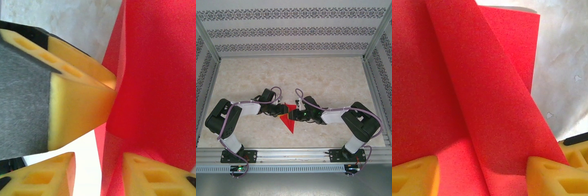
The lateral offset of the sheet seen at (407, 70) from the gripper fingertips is 28mm left.
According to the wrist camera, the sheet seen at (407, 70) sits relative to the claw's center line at 46mm up.
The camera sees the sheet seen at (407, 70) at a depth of 75mm.
